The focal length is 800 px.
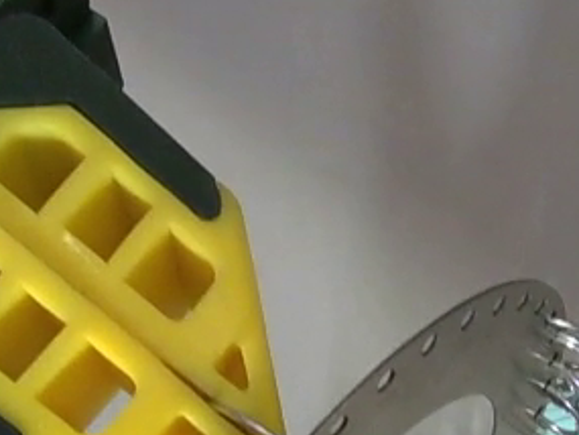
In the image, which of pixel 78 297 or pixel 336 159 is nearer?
pixel 78 297

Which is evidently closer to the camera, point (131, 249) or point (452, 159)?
point (131, 249)

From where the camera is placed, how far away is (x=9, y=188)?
10.9 cm

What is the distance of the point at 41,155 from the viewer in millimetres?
112

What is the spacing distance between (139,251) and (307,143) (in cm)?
23.7

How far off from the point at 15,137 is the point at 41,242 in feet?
0.049

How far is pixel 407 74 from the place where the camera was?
343mm

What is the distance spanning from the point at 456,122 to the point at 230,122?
0.321ft

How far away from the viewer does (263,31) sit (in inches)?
14.96

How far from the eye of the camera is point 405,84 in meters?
0.341

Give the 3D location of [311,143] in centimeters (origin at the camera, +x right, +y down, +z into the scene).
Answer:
(0.9, -3.0, 34.2)

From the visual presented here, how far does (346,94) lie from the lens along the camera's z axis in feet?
1.142

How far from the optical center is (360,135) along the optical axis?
336 millimetres

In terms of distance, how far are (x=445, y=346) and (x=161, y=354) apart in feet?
0.201

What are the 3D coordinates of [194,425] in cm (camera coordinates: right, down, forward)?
(-1.3, 2.9, 10.9)

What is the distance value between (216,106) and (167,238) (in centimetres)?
26.1

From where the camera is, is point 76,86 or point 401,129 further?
point 401,129

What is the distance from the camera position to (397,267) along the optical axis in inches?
11.93

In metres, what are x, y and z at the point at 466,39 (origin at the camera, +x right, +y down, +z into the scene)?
(0.070, -0.071, 0.342)

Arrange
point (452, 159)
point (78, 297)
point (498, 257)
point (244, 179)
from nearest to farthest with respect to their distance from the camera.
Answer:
point (78, 297)
point (498, 257)
point (452, 159)
point (244, 179)

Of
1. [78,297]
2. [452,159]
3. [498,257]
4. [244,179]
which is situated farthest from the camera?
[244,179]

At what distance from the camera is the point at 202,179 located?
0.115 metres
